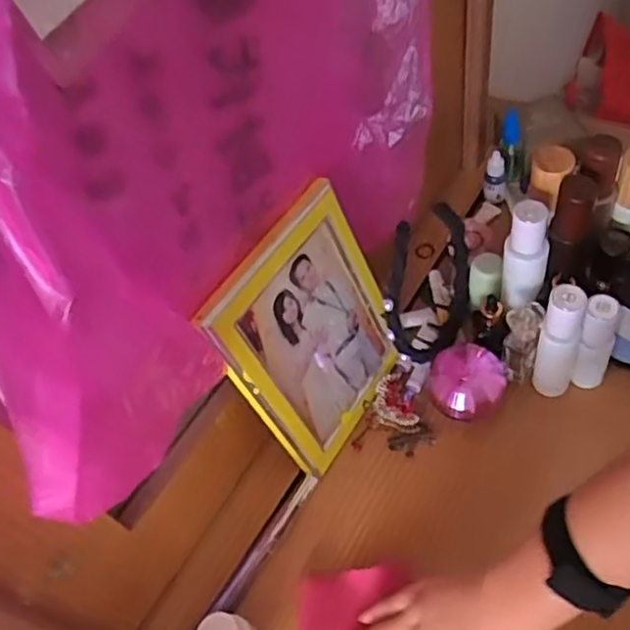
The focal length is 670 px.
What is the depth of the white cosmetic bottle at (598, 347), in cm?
63.2
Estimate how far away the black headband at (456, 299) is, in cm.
67.1
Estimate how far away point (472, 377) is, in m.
0.64
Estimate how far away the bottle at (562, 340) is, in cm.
62.2
